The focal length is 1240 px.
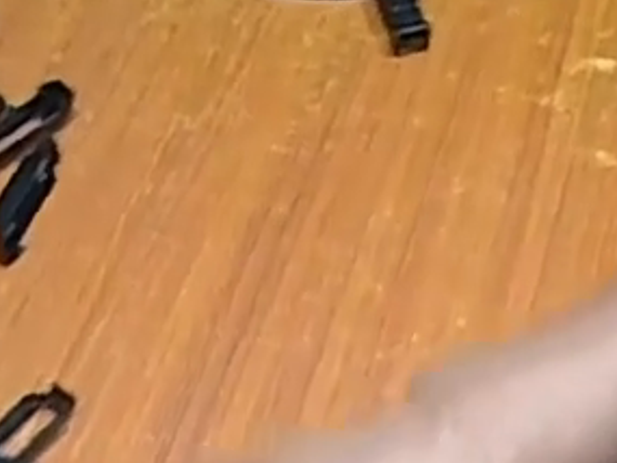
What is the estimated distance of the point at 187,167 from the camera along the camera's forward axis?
511 millimetres

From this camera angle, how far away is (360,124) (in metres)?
0.518

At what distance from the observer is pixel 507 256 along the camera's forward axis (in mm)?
473

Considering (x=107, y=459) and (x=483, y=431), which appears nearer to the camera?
(x=483, y=431)

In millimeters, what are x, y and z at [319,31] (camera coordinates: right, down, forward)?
(5, -89, 552)

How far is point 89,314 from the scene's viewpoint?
477 mm

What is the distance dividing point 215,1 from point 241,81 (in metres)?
0.055

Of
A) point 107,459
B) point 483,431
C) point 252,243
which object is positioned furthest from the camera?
point 252,243

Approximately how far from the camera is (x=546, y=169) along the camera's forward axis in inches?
19.56

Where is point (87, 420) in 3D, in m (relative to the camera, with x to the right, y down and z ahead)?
(-0.079, 0.068, 0.446)

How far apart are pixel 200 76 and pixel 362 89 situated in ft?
0.235

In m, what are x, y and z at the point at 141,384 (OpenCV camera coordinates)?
(-0.061, 0.056, 0.456)

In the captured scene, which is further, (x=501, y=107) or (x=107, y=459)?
(x=501, y=107)

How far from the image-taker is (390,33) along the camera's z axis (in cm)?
54.2

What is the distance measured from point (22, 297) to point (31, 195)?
4.7 cm

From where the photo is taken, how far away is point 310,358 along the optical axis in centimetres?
44.9

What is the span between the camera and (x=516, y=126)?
1.681 feet

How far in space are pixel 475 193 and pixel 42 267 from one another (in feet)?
0.569

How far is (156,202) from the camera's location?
50.4 cm

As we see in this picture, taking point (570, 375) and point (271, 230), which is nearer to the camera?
point (570, 375)

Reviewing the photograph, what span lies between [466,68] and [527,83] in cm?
2.7

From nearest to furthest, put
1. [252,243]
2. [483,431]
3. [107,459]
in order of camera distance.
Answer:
[483,431]
[107,459]
[252,243]

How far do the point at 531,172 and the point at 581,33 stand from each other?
8.3 centimetres
